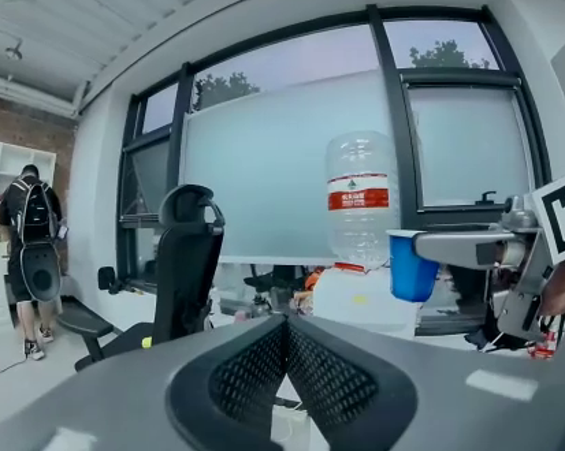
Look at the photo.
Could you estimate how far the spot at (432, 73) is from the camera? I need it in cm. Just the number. 86.9
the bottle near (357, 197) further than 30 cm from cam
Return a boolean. true
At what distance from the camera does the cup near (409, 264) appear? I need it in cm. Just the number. 20.7
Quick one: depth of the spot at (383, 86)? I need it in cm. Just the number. 104.8
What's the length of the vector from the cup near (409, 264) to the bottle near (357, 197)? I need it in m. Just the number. 0.396
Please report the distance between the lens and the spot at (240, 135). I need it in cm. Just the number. 138.7
